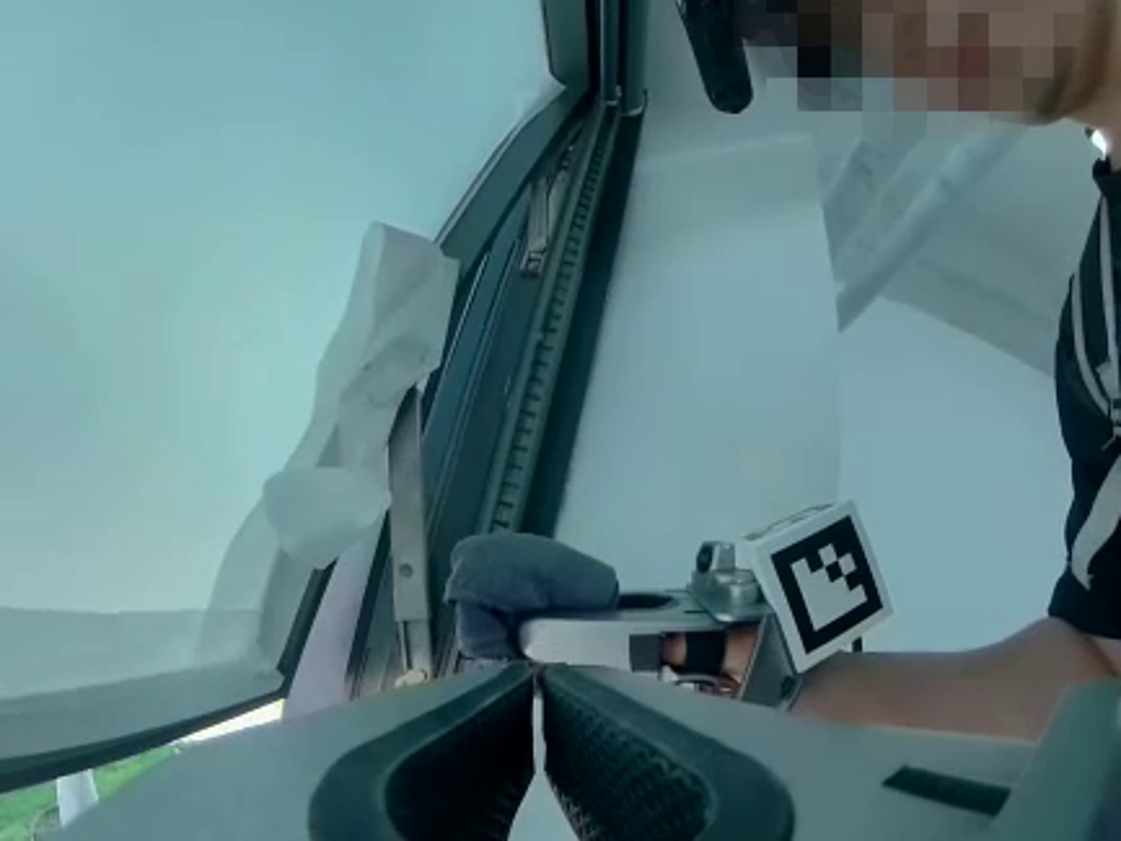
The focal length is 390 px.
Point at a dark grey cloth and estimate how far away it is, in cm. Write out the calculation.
Pixel: (508, 578)
Endpoints: (446, 596), (617, 596)
Span in the image = 617 − 446 = 171 px
True span ≈ 9.3 cm
Depth = focal length × true span ÷ span in the image = 390 × 9.3 ÷ 171 = 21.2 cm
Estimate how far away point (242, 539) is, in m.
0.25
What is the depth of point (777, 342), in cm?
35.1
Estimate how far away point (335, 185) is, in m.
0.21
